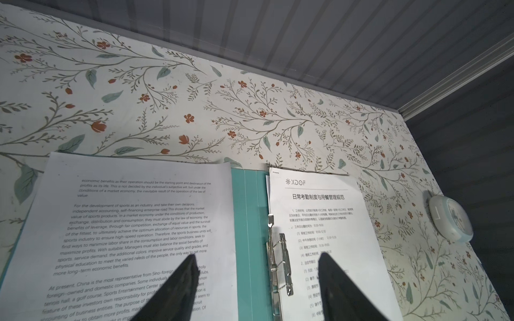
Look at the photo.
(1) Would the gripper still be short of the teal folder at (249, 181) after advancing 30 centimetres in the direction it points? Yes or no?
Solution: no
(2) How far off is the sheet at (122, 215) from the hand's fingertips? Round it. Tell me briefly.
Solution: Measured from the fingertips, the sheet at (122, 215) is 20 centimetres away.
(3) left or right of the gripper, the teal folder at (249, 181)? Tell me briefly.
Solution: With the gripper as reference, the teal folder at (249, 181) sits to the left.
